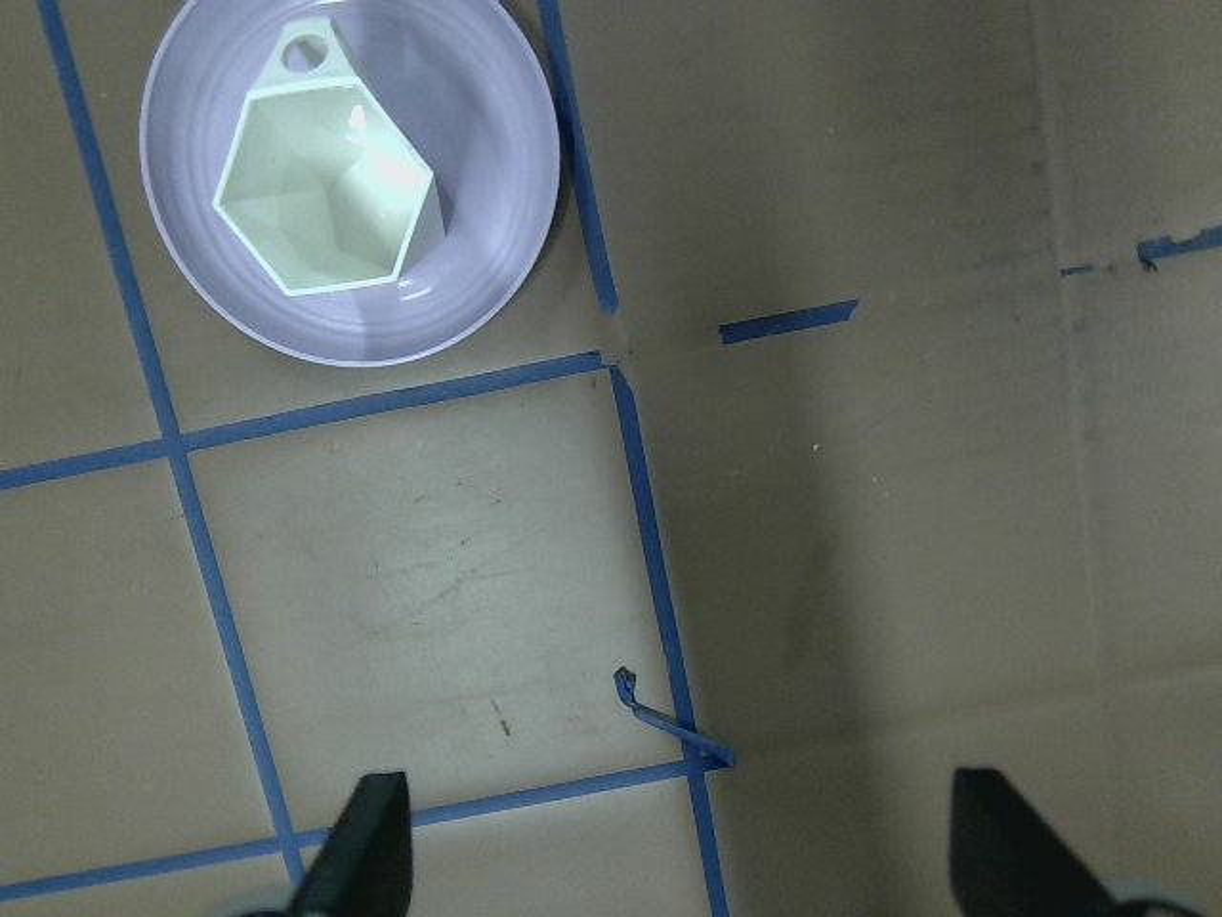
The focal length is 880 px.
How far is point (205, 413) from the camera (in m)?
0.467
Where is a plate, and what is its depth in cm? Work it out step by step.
Pixel: (451, 71)
Endpoints: (146, 183), (556, 183)
Span in the image = 556 - 146 = 410 px
True span ≈ 19.8 cm
Distance from the camera = focal length · true span / span in the image = 880 · 19.8 / 410 = 42.5 cm
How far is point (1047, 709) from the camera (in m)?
0.510
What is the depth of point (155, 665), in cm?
49.3
